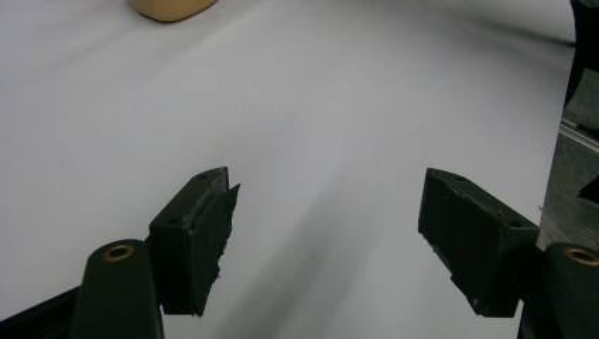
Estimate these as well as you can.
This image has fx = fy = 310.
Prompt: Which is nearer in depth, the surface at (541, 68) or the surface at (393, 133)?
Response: the surface at (393, 133)

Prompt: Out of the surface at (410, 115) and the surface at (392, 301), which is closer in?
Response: the surface at (392, 301)

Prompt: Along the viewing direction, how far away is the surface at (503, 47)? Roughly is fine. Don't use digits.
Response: three hundred millimetres

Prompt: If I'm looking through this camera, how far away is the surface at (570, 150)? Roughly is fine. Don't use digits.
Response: one thousand forty-three millimetres

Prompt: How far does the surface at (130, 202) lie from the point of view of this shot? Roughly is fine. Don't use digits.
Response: one hundred seventy-two millimetres

